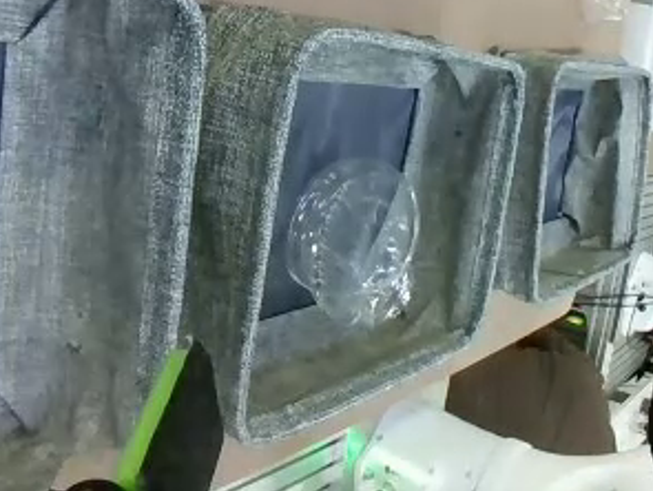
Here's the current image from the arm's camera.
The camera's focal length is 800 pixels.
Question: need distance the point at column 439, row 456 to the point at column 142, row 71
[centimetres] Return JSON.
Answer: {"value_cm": 71.1}

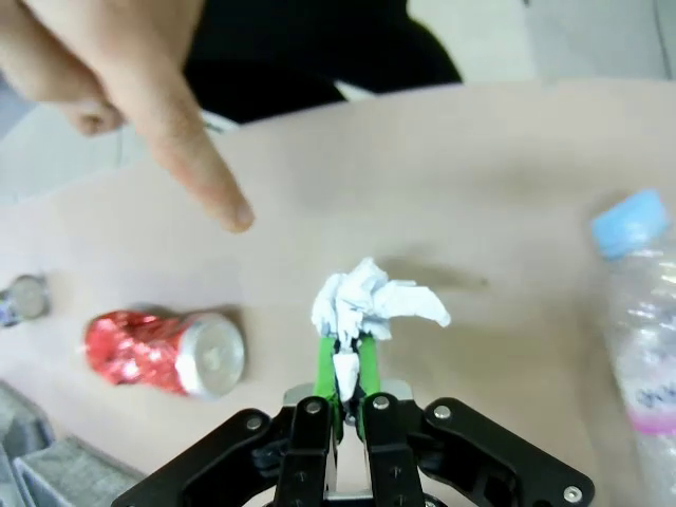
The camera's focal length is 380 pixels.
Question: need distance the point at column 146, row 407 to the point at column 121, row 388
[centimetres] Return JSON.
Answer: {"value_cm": 3.6}

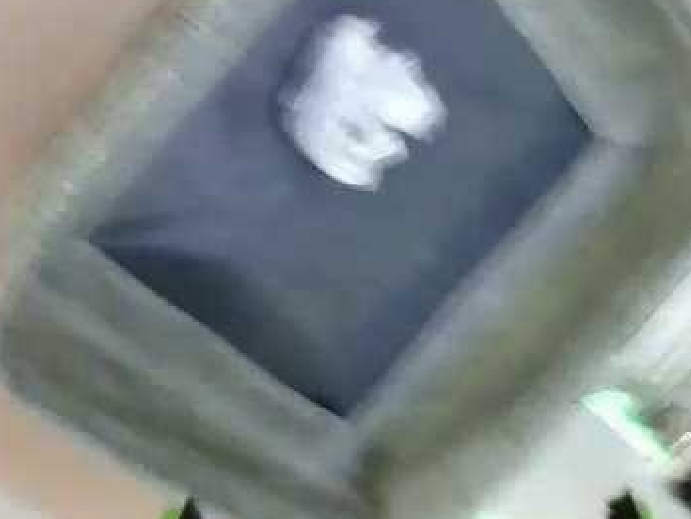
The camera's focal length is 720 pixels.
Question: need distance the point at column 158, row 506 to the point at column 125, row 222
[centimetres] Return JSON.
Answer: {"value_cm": 15.7}

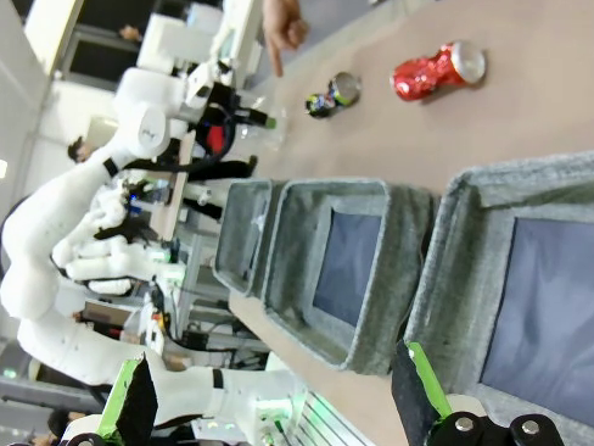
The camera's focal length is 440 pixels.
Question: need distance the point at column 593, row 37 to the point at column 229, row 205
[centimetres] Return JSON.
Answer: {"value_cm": 83.3}

